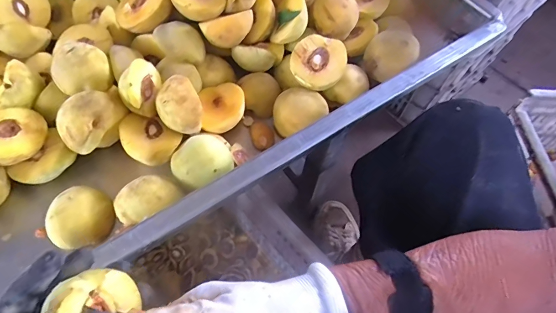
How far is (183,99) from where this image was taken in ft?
1.18

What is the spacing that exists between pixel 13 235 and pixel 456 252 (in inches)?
16.22

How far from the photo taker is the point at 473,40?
0.45m

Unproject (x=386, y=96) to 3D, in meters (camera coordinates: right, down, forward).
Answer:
(0.122, -0.068, 0.406)

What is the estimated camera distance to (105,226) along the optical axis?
13.98 inches

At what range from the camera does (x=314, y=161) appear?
593 millimetres

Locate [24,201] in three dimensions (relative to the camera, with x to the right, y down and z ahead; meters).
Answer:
(-0.271, 0.049, 0.386)

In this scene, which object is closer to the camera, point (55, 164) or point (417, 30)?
point (55, 164)

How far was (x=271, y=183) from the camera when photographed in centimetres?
81.7

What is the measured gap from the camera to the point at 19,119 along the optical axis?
1.187 feet

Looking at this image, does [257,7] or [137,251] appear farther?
[257,7]

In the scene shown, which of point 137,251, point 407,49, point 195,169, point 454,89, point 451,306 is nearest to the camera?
point 451,306

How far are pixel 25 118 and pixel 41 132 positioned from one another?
0.02m

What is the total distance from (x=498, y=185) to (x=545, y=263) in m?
0.09

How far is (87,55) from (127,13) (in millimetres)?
82

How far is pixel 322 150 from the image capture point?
21.10 inches

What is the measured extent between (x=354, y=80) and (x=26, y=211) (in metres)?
0.39

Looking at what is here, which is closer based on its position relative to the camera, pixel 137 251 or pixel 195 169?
pixel 137 251

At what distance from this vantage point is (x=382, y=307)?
0.26m

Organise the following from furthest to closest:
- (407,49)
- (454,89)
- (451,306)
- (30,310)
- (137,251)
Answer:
(454,89) → (407,49) → (137,251) → (451,306) → (30,310)

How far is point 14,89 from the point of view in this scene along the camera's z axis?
371 mm

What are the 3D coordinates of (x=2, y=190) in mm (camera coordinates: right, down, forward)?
(-272, 33, 357)

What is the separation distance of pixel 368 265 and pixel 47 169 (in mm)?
320
